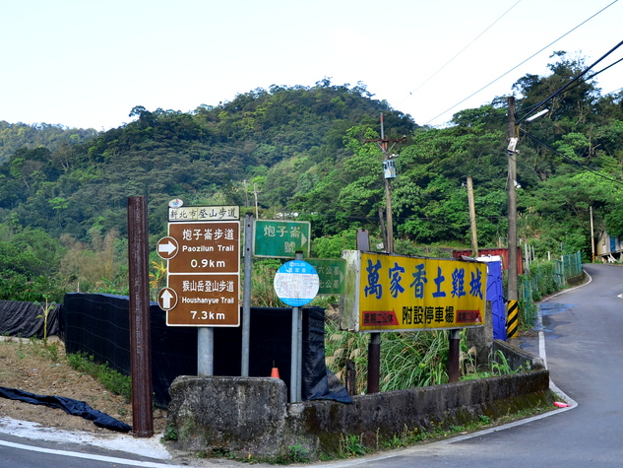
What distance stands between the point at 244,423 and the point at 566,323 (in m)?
22.3

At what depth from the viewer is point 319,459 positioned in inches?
290

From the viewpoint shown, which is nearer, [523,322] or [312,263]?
[312,263]

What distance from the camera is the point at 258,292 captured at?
579 inches

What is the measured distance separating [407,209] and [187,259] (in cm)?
5410

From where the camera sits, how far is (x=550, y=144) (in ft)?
242

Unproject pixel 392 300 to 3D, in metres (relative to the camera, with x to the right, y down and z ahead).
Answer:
(1.18, 0.97, 10.21)

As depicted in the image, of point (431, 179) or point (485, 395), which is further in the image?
point (431, 179)

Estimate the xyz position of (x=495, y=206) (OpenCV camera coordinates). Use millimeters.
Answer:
(15519, -2297, 59733)

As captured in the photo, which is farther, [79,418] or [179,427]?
[79,418]

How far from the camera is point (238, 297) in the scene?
25.9ft

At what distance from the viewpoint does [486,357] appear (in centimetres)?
1585

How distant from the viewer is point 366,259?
961 centimetres

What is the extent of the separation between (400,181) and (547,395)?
49747mm

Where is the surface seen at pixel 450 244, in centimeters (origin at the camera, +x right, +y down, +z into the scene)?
(1170, 95, 5936)

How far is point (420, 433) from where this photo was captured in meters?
9.22

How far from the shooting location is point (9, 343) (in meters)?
18.6

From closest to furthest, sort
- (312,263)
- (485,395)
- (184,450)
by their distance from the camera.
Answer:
1. (184,450)
2. (312,263)
3. (485,395)

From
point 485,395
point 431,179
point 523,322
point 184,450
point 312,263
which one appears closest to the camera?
point 184,450

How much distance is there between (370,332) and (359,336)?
3748 millimetres

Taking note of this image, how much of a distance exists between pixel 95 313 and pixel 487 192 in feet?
170

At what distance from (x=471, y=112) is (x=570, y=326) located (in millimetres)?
52921

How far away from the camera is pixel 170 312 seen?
25.9 feet
